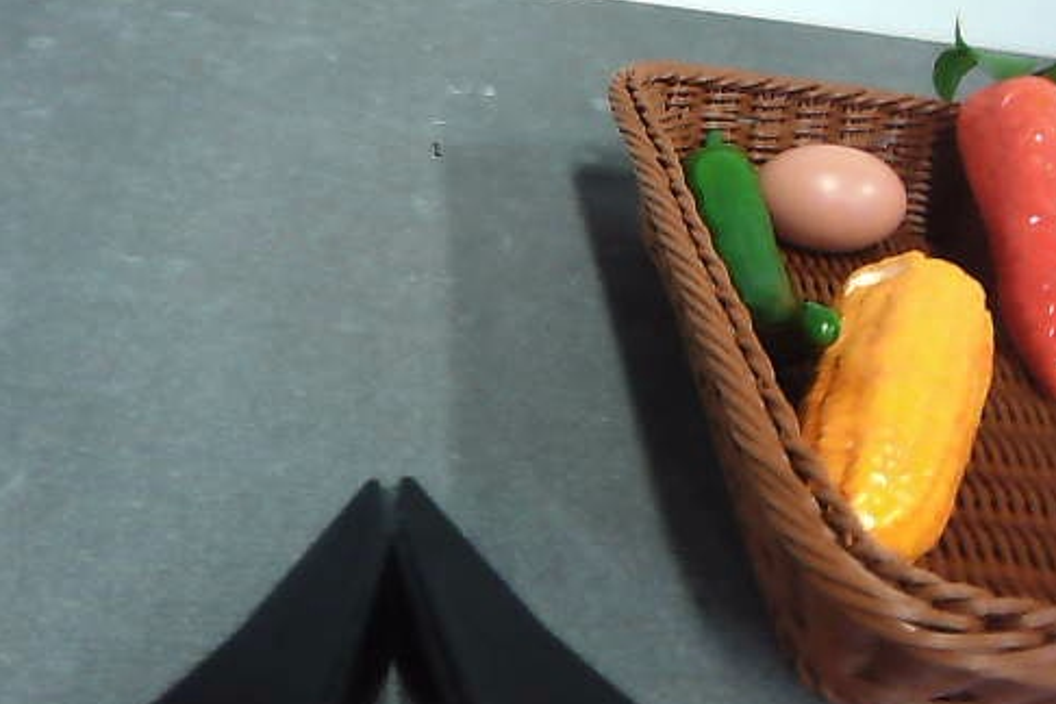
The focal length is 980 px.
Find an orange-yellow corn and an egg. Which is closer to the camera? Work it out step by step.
Orange-yellow corn: at (902, 400), depth ~ 26.7 cm
Egg: at (833, 196), depth ~ 40.9 cm
Comparison: 26.7 < 40.9
Closer: orange-yellow corn
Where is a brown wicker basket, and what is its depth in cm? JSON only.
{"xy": [724, 376], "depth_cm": 25.8}
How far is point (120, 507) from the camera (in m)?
0.281
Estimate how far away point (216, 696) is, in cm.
7.6
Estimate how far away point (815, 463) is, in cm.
22.8
